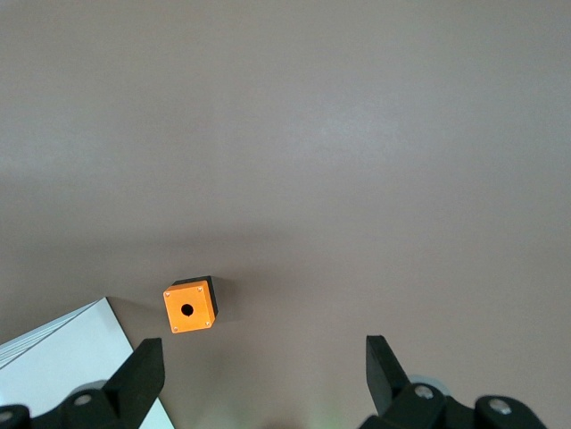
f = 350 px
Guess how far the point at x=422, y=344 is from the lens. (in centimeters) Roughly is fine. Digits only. 67
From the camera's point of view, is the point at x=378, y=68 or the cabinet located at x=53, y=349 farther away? point at x=378, y=68
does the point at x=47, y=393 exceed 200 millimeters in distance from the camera Yep.
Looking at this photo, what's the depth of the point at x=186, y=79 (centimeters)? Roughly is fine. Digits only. 61
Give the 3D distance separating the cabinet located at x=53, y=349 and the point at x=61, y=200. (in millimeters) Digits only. 282
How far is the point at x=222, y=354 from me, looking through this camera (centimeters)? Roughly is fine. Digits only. 68
